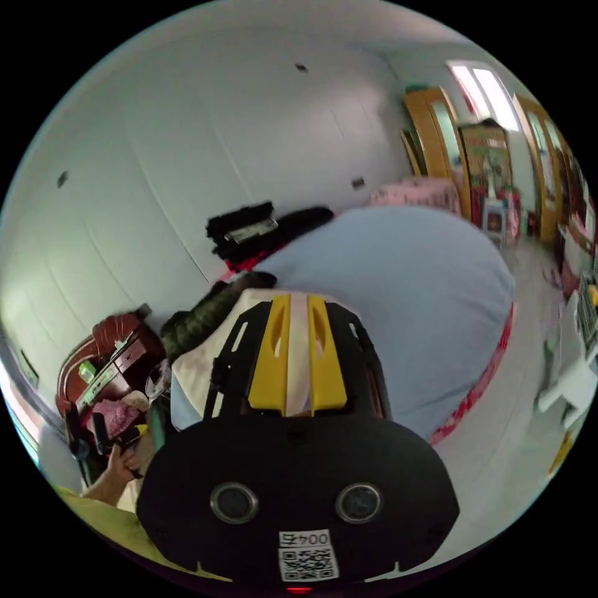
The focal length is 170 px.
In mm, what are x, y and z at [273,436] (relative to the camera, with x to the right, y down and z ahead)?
(-7, 41, 43)

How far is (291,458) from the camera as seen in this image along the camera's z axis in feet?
0.125

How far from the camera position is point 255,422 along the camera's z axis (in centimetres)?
4.7

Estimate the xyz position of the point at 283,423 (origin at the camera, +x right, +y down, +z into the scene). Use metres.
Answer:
(-0.004, 0.038, 0.047)

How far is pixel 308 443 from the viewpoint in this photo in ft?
0.137

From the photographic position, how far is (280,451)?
0.130 ft

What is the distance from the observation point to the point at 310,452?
0.039m

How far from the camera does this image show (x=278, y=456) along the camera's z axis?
1.51 inches

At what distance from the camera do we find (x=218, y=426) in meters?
0.045

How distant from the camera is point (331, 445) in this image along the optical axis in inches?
1.62

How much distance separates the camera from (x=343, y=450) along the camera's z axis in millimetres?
40

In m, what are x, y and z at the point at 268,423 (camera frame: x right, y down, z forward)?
(-0.009, 0.038, 0.047)
